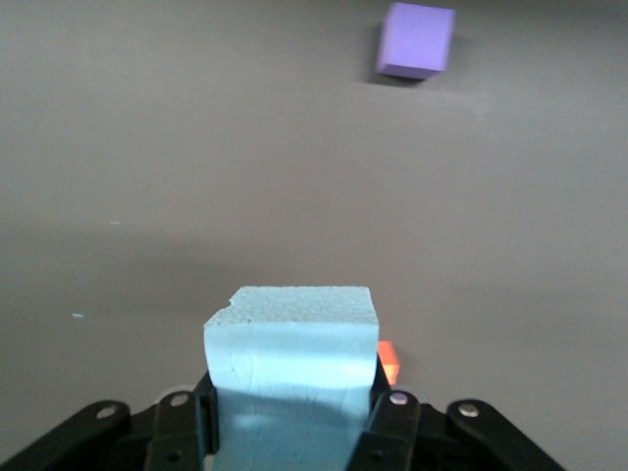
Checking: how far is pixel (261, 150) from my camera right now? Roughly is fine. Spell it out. Nineteen inches
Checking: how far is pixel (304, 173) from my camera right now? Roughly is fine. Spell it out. Nineteen inches
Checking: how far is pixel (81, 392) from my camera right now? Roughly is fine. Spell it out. Twenty-two inches
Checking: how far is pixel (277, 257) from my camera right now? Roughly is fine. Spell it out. Twenty inches
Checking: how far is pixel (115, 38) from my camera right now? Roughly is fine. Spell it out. Eighteen inches
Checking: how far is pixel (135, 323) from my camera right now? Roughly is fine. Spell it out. Twenty-one inches
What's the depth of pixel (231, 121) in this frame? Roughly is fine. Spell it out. Nineteen inches
